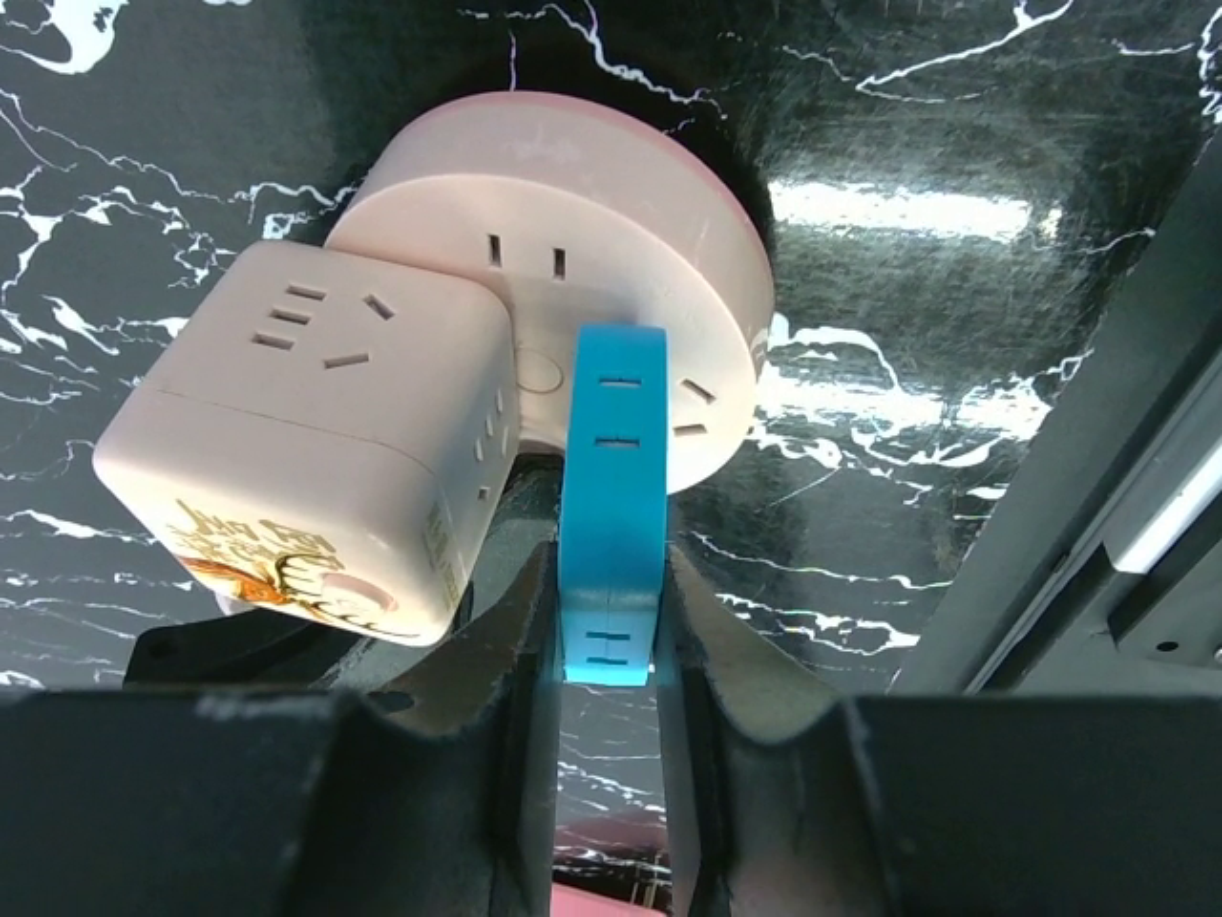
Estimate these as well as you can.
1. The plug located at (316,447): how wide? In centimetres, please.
About 7 centimetres.
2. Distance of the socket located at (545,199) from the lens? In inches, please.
Roughly 5 inches.
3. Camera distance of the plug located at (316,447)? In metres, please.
I'd estimate 0.12 metres.
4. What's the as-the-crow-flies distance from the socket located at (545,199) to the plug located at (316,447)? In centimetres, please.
Around 6 centimetres.
